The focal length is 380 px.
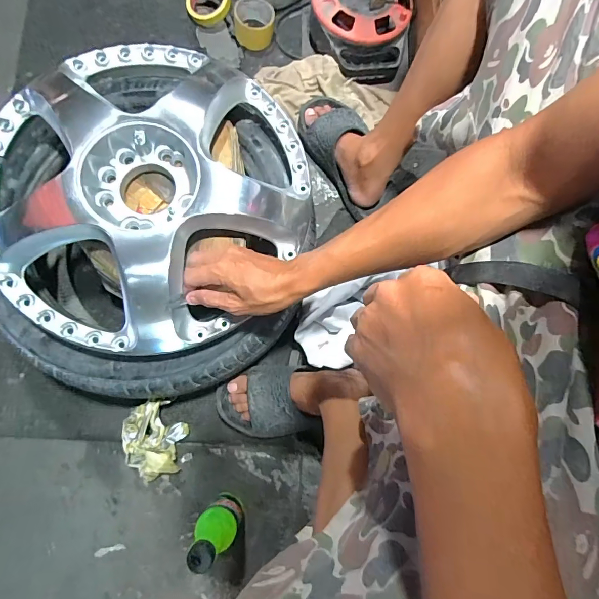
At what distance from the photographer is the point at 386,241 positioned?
1.225ft

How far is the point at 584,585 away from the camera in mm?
235

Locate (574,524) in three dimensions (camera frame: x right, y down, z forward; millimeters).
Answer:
(180, 147, 248)

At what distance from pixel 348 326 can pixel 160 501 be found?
0.42m

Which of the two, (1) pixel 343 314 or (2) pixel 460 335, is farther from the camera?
(1) pixel 343 314

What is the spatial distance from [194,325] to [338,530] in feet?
0.97

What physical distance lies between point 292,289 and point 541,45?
0.33 meters

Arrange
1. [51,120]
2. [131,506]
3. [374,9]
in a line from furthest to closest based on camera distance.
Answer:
[374,9] > [131,506] > [51,120]

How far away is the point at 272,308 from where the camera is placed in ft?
1.45

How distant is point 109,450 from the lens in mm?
640

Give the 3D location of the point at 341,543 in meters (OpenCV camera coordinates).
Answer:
(0.031, 0.180, 0.278)

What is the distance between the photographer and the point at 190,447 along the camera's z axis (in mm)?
645

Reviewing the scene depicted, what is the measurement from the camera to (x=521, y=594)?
5.55 inches

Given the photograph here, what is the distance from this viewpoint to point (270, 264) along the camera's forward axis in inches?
17.35

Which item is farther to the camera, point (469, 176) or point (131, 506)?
point (131, 506)

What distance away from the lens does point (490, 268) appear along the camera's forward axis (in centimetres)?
34.3

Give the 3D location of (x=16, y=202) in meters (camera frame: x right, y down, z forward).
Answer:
(-0.436, -0.149, 0.590)

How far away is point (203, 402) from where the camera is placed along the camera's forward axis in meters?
0.66

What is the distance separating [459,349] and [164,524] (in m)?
0.63

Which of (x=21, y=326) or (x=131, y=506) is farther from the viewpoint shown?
(x=131, y=506)

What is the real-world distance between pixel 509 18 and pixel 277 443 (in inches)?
25.11

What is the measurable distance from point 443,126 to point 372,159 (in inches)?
6.21

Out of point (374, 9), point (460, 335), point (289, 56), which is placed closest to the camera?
point (460, 335)
